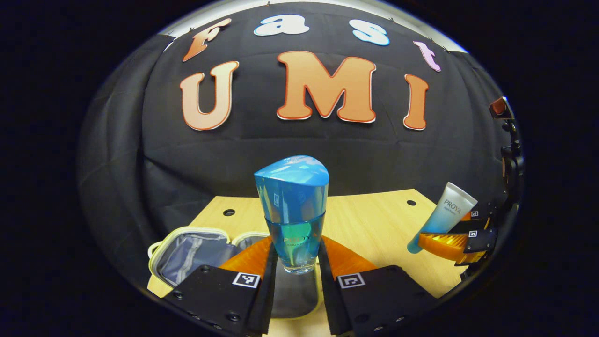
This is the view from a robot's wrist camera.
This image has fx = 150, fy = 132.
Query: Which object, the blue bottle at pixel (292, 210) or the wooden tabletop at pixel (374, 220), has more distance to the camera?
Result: The farther one is the wooden tabletop.
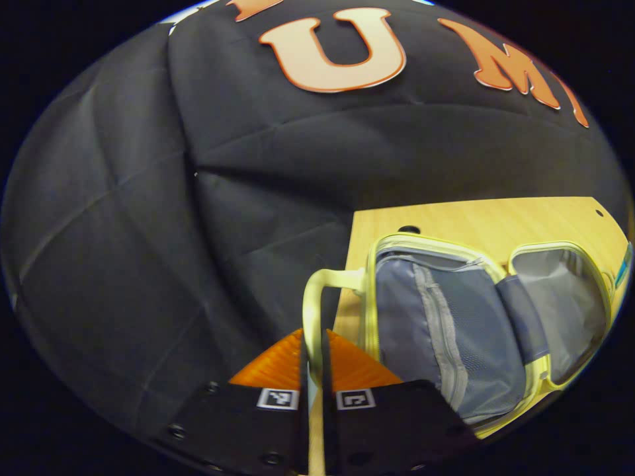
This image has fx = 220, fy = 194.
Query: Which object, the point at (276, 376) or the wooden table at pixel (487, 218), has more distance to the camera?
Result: The farther one is the wooden table at pixel (487, 218).
